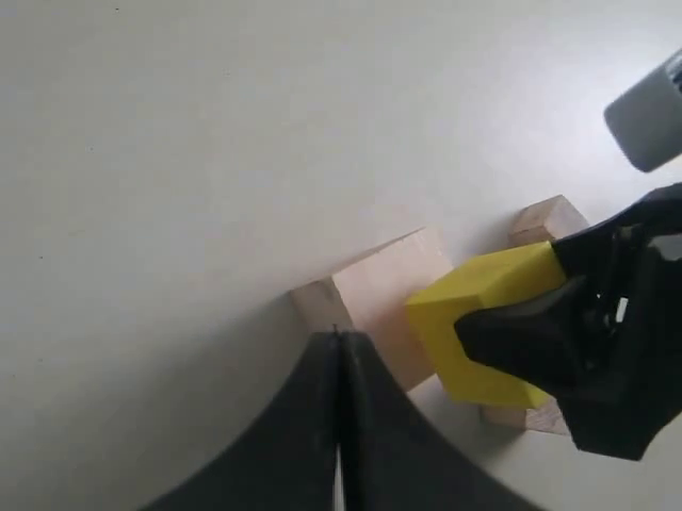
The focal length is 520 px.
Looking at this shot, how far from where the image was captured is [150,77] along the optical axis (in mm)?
365

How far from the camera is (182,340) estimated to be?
0.337 meters

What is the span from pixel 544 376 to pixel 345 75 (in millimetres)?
303

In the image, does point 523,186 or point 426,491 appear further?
point 523,186

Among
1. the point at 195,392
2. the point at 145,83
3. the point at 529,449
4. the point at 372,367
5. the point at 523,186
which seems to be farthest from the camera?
the point at 523,186

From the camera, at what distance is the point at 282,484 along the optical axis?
6.2cm

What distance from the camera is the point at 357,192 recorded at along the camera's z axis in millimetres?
411

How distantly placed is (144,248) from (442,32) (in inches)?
12.79

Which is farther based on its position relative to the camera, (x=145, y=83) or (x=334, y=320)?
(x=145, y=83)

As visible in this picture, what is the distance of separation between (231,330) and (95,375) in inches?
3.30

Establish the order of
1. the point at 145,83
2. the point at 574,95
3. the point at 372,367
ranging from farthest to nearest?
1. the point at 574,95
2. the point at 145,83
3. the point at 372,367

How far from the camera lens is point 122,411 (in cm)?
31.5

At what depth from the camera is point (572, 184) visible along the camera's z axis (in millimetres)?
506

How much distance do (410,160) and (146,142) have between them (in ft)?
0.679

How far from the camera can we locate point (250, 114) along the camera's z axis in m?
0.389

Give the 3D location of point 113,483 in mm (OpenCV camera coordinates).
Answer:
(-130, 146, 306)

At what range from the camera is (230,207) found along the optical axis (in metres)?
0.368

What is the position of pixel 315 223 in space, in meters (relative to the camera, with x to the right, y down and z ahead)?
(-0.017, -0.006, 0.391)

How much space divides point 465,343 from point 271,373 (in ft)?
0.539

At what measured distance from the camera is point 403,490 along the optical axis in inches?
2.43

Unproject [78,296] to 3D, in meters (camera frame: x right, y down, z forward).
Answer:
(-0.158, 0.039, 0.319)

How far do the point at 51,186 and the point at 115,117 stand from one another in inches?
2.40

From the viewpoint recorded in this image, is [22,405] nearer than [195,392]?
Yes
